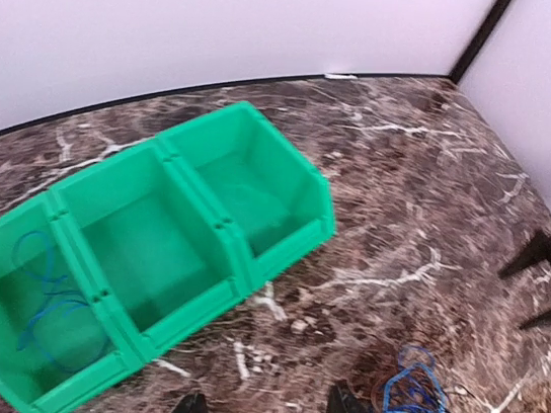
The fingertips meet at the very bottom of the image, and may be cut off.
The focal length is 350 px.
Q1. Is the separation between the green three-part bin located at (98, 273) and the tool tip below 45 centimeters? Reply YES or NO.
A1. YES

